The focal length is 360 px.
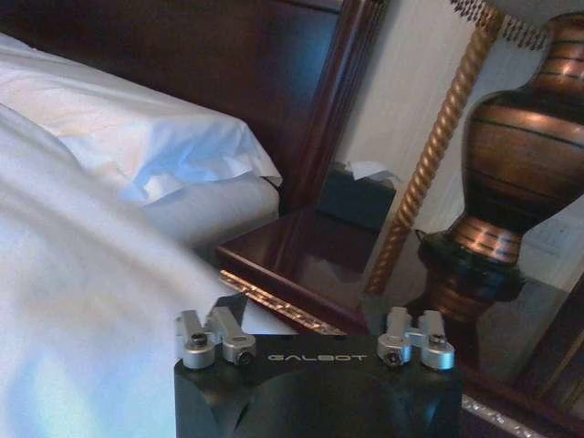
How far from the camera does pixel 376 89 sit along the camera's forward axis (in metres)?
0.869

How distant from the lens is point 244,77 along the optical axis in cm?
91.8

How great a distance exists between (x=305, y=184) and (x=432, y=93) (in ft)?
1.204

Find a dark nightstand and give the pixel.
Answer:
[301, 251]

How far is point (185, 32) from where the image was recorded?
0.966 meters

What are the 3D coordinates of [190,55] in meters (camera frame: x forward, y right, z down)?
(0.975, -0.268, -0.455)

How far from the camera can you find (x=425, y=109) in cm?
83.2

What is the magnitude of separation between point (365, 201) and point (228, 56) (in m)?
0.536

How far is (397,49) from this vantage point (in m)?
0.830

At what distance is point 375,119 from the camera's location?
886mm

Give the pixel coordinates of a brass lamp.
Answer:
[525,155]

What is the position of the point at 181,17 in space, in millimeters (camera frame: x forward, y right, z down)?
(960, -290, -551)

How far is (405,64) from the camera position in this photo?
82.8 cm

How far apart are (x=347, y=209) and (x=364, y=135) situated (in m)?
0.264

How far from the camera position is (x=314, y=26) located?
812 millimetres

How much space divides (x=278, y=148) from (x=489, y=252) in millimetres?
554
